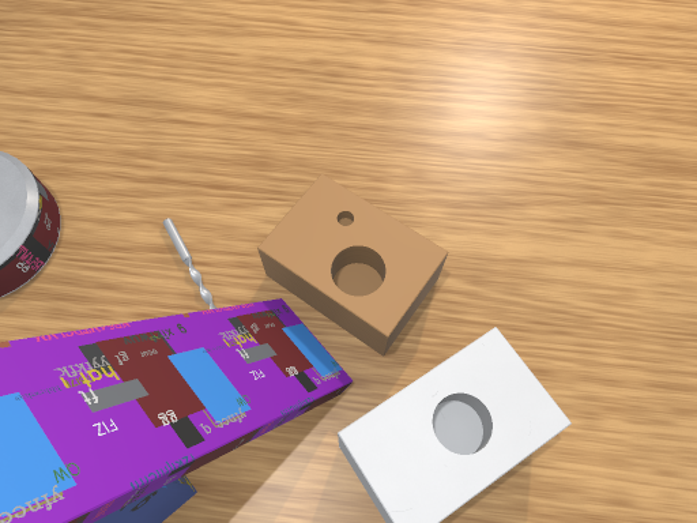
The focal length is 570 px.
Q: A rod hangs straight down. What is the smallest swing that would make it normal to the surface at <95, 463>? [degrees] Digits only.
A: 54
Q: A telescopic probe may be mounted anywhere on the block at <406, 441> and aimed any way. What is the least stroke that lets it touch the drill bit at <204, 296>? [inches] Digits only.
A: 4
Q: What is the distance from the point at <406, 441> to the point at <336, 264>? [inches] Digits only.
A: 4
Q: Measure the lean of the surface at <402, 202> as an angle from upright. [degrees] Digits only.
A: 90
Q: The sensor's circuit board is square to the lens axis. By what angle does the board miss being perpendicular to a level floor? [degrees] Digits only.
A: 66
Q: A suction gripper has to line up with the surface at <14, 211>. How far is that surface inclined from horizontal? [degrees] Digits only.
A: 0
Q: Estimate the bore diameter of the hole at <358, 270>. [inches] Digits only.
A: 1
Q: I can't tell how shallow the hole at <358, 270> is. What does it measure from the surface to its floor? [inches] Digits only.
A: 1
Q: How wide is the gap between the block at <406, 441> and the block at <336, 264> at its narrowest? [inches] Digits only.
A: 1
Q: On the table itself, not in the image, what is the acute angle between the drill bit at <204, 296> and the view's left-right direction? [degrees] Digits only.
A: 59
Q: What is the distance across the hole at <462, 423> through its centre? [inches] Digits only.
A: 1
